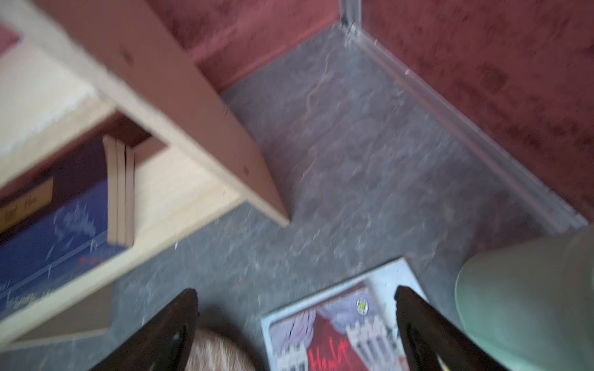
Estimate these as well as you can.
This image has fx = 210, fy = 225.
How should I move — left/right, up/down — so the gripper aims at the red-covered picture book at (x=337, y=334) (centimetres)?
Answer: 4.8 right, 15.9 down
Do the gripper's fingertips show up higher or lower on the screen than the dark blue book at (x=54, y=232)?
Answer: lower
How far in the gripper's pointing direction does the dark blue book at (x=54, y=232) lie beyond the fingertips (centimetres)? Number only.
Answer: 11.0
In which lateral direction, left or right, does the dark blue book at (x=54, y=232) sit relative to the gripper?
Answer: left
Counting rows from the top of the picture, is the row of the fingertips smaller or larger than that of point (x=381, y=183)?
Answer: larger
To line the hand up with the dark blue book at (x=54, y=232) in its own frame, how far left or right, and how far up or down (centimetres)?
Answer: 25.4 left, 5.4 down
